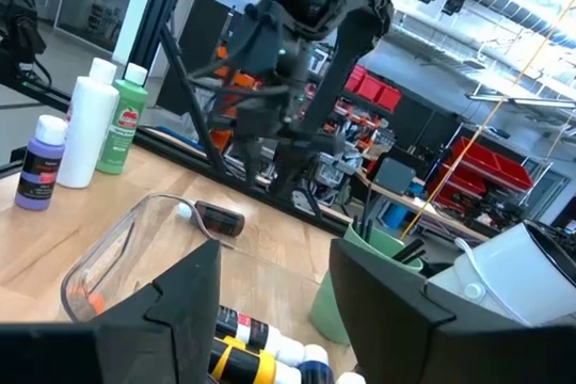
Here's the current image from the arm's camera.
The horizontal direction the small purple bottle at [43, 154] must move in the image to reach the green bottle at [130, 90] is right.
Centring the tall white bottle at [95, 95] horizontally in the photo means moving it to the right.
Sliding the green bottle at [130, 90] over to the small purple bottle at [43, 154] would move it in the image in this vertical direction: down.
Sliding the tall white bottle at [95, 95] over to the small purple bottle at [43, 154] would move it in the image in this vertical direction: down.
